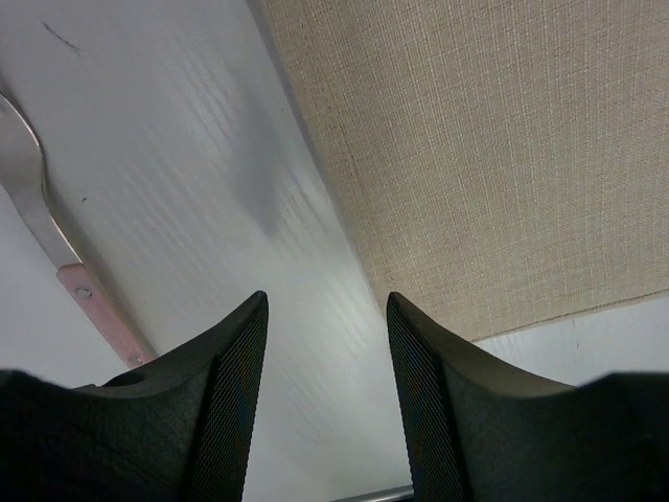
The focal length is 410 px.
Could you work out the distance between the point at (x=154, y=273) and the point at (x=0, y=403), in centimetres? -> 14.7 centimetres
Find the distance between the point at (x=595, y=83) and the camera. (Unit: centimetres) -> 13.1 centimetres
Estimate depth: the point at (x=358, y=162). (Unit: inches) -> 5.7 inches
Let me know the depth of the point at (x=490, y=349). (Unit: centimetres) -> 21.2 centimetres
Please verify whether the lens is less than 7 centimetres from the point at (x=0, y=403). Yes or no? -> yes
